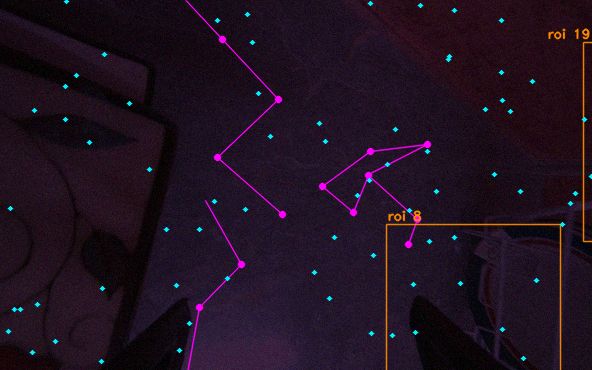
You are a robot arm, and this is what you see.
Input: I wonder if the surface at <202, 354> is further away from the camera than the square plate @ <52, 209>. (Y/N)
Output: Y
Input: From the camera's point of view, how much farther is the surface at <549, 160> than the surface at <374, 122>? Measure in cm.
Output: 34.2 cm
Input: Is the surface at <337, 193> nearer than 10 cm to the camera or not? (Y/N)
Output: N
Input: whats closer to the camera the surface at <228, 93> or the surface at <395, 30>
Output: The surface at <228, 93>
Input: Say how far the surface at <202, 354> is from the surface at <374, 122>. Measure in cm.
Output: 24.1 cm
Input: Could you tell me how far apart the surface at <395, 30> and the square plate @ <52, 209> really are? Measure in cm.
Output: 31.5 cm
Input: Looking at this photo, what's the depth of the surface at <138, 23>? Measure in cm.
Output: 13.2 cm
